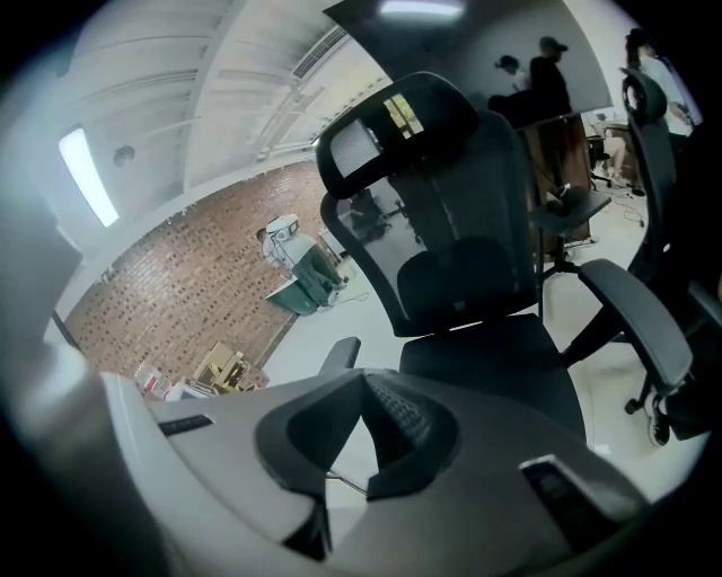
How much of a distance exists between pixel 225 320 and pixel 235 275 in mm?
660

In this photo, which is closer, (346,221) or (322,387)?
(322,387)

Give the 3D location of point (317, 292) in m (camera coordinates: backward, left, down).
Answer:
(-2.330, 0.619, 0.062)

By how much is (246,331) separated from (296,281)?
106.8 centimetres

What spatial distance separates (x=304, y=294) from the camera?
2.33 meters

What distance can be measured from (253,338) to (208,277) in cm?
107.1

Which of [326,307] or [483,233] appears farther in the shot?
[326,307]

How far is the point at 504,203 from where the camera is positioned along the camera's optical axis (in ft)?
0.94

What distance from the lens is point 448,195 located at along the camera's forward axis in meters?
0.32

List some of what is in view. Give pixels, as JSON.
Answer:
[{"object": "seat", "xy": [495, 361]}]

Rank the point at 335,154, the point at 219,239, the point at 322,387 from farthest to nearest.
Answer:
the point at 219,239, the point at 335,154, the point at 322,387

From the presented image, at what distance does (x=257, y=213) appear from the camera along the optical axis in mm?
2493

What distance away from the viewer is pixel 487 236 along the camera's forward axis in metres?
0.34

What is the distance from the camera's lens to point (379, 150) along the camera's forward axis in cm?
30.2

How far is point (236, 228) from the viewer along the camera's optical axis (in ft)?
7.26

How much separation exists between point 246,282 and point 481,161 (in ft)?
9.21

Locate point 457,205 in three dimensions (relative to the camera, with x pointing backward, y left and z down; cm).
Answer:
(-32.5, -21.0, -18.2)

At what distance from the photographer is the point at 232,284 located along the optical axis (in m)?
2.10
